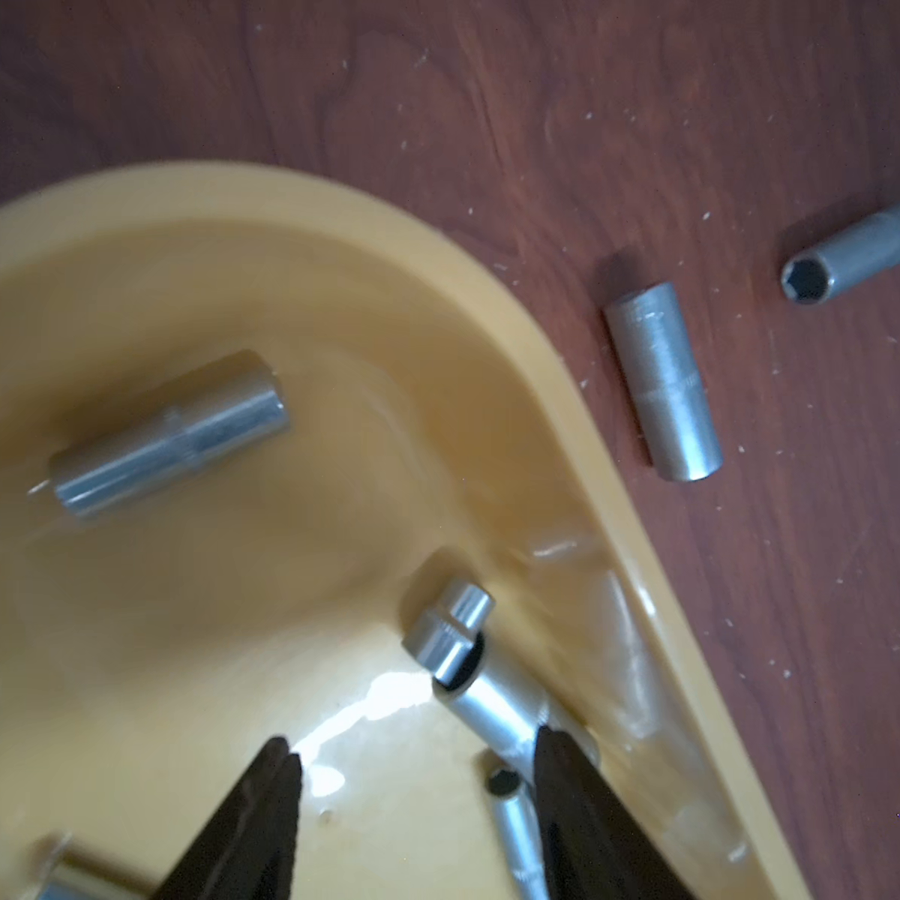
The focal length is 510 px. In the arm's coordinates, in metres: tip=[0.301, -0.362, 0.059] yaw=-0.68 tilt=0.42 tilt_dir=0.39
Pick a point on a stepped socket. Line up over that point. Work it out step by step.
Stepped socket: pixel (454, 626)
Where the gripper would land: (391, 645)
Error right in the picture ≈ 0.014 m
Error up in the picture ≈ 0.008 m
Picture right, in the arm's axes = (cos(yaw), sin(yaw)) = (cos(-0.68), sin(-0.68)) = (0.778, -0.629)
Picture up, in the arm's axes = (-sin(yaw), cos(yaw)) = (0.629, 0.778)
Move = error right × picture right + error up × picture up = 0.014 × (0.778, -0.629) + 0.008 × (0.629, 0.778) = (0.016, -0.003) m
Goal = tip + move = (0.301, -0.362) + (0.016, -0.003) = (0.317, -0.365) m
Length of the move = √(0.016² + (-0.003)²) = 0.016 m
Lined up to begin with (within 0.02 m)? 0.016 < 0.02, so yes
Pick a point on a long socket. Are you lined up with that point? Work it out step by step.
Long socket: pixel (493, 700)
Where the gripper would land: (391, 645)
Error right in the picture ≈ 0.024 m
Error up in the picture ≈ -0.009 m
Picture right, in the arm's axes = (cos(yaw), sin(yaw)) = (cos(-0.68), sin(-0.68)) = (0.778, -0.629)
Picture up, in the arm's axes = (-sin(yaw), cos(yaw)) = (0.629, 0.778)
Move = error right × picture right + error up × picture up = 0.024 × (0.778, -0.629) + (-0.009) × (0.629, 0.778) = (0.013, -0.022) m
Goal = tip + move = (0.301, -0.362) + (0.013, -0.022) = (0.314, -0.384) m
Length of the move = √(0.013² + (-0.022)²) = 0.026 m
Lined up (within 0.02 m)? 0.026 ≥ 0.02, so no
